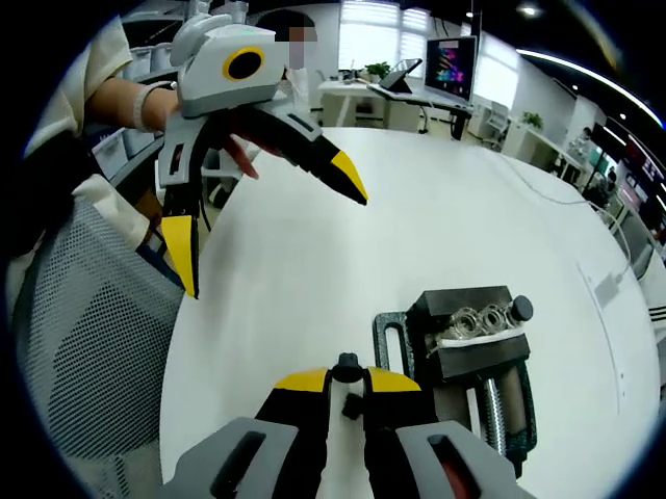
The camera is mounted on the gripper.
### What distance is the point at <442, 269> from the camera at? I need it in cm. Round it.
Roughly 21 cm.

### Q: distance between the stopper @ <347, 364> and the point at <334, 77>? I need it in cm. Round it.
They're about 385 cm apart.

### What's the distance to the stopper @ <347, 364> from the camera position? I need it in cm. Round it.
It's roughly 12 cm from the lens.

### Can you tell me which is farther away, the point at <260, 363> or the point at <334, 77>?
My answer is the point at <334, 77>.

